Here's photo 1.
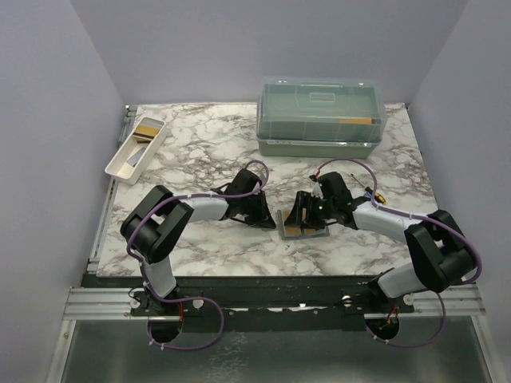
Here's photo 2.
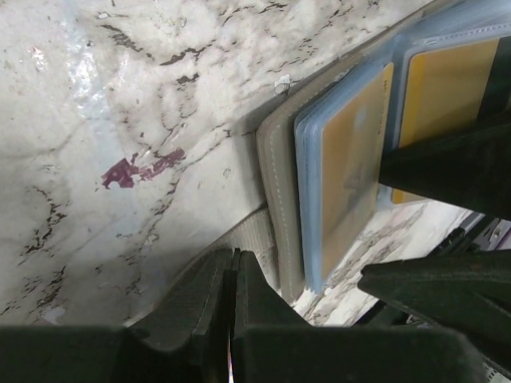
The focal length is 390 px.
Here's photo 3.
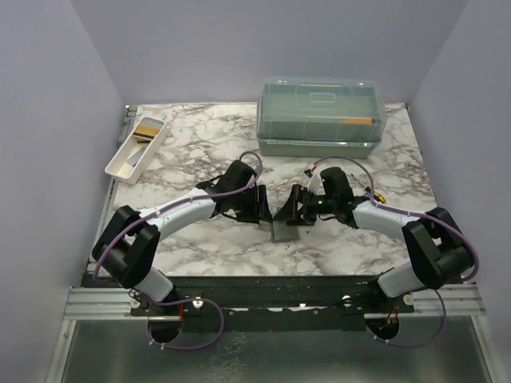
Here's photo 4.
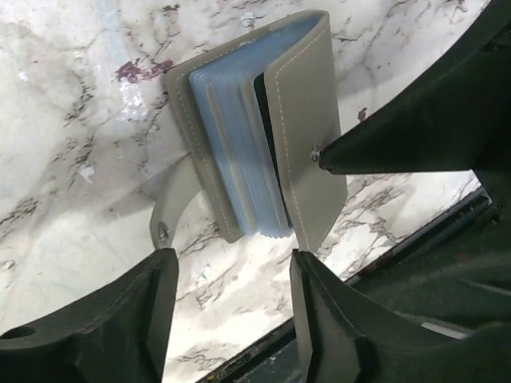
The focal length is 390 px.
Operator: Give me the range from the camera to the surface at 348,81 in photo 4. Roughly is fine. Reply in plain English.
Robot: 24 cm, roughly.
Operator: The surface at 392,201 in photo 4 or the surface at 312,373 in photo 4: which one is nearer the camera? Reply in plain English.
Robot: Going with the surface at 312,373 in photo 4.
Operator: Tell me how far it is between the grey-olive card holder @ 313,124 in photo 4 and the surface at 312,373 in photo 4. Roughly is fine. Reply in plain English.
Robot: roughly 11 cm
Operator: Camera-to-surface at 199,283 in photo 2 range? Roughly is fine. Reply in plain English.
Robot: Approximately 10 cm.
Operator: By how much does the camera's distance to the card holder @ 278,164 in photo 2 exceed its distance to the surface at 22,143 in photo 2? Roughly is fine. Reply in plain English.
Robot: Close to 5 cm.
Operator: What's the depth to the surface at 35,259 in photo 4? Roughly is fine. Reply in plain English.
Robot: 17 cm from the camera.
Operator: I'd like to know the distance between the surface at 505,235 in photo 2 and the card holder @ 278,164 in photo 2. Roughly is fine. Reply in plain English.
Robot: Straight line: 48 cm.
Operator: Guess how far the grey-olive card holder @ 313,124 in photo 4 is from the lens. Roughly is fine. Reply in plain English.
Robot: Around 18 cm.
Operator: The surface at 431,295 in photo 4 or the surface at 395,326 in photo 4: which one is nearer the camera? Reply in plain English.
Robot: The surface at 395,326 in photo 4 sits closer.
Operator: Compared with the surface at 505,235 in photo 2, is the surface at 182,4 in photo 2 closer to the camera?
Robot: Yes
